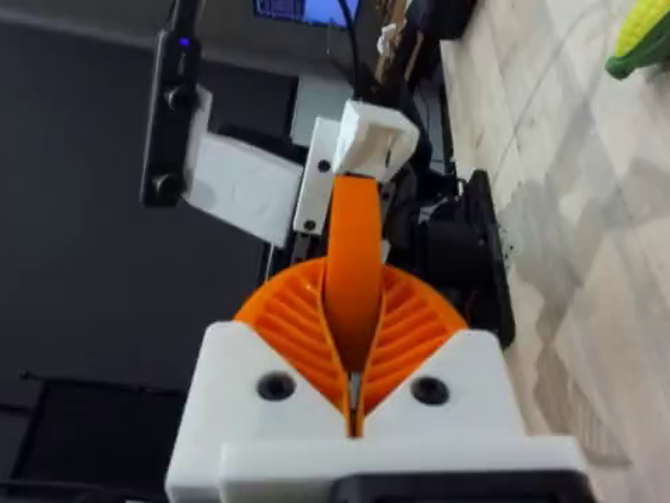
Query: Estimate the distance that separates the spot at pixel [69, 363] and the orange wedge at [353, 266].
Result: About 2.17 m.
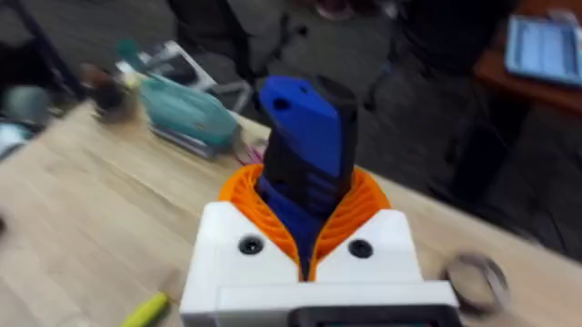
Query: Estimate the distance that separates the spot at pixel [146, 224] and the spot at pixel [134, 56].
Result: About 1.13 m.
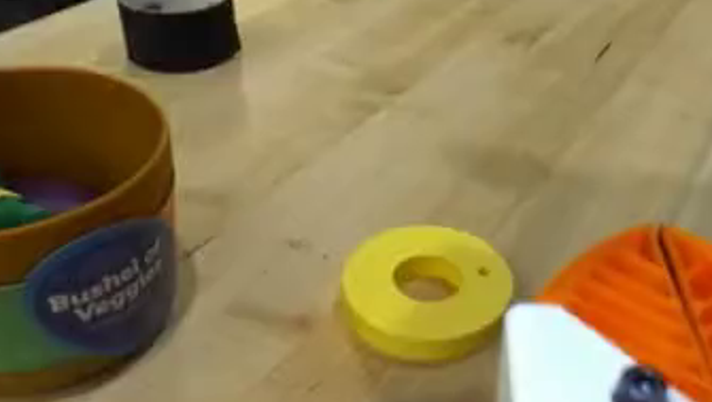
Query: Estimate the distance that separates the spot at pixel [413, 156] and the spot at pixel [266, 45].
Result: About 0.20 m.
